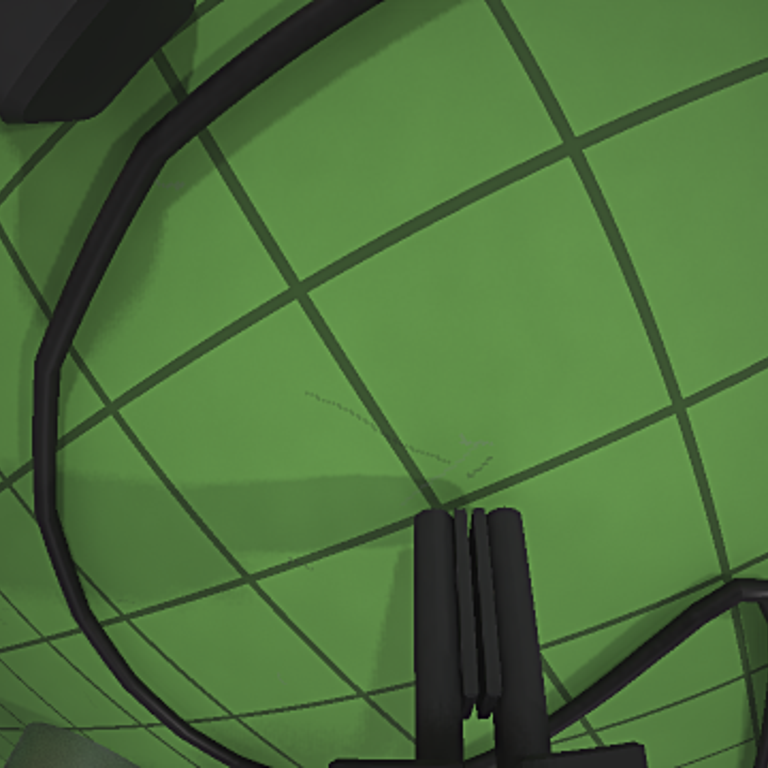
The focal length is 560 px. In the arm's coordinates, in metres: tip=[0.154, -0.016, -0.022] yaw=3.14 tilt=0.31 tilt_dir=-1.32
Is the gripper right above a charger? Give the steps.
Charger: pixel (60, 52)
Where the gripper would land: (466, 511)
Gap right in the image ≈ -0.054 m
Gap up in the image ≈ 0.085 m
Image right, in the arm's axes = (cos(yaw), sin(yaw)) = (cos(3.14), sin(3.14)) = (-1.000, 0.002)
Image up, in the arm's axes = (-sin(yaw), cos(yaw)) = (-0.002, -1.000)
Move = gap right × image right + gap up × image up = -0.054 × (-1.000, 0.002) + 0.085 × (-0.002, -1.000) = (0.054, -0.085) m
Target = tip + move = (0.154, -0.016) + (0.054, -0.085) = (0.208, -0.101) m
Length of the move = √(0.054² + (-0.085)²) = 0.101 m
Lined up (within 0.02 m)? 0.101 ≥ 0.02, so no
